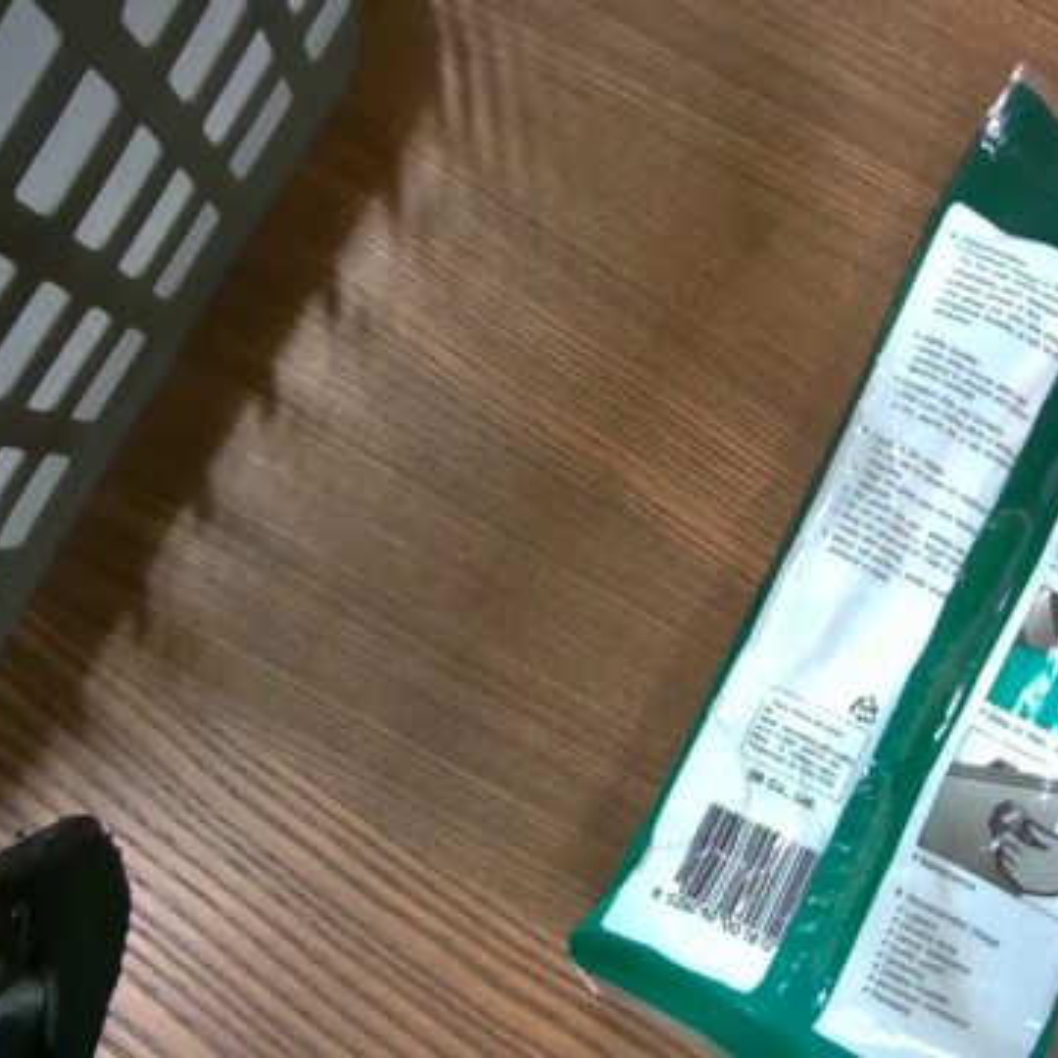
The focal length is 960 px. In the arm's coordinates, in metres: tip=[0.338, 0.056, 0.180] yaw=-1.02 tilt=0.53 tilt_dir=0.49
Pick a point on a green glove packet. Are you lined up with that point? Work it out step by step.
Green glove packet: at (1009, 615)
Where the gripper would land: (602, 692)
Gap right in the picture ~ 0.119 m
Gap up in the picture ~ 0.023 m
Picture right, in the arm's axes = (cos(yaw), sin(yaw)) = (cos(-1.02), sin(-1.02)) = (0.523, -0.852)
Picture up, in the arm's axes = (-sin(yaw), cos(yaw)) = (0.852, 0.523)
Move = gap right * picture right + gap up * picture up = 0.119 * (0.523, -0.852) + 0.023 * (0.852, 0.523) = (0.082, -0.089) m
New position = tip + move = (0.338, 0.056) + (0.082, -0.089) = (0.420, -0.033) m
Distance to move = sqrt(0.082**2 + (-0.089)**2) = 0.121 m
Lined up (within 0.02 m)? 0.121 >= 0.02, so no
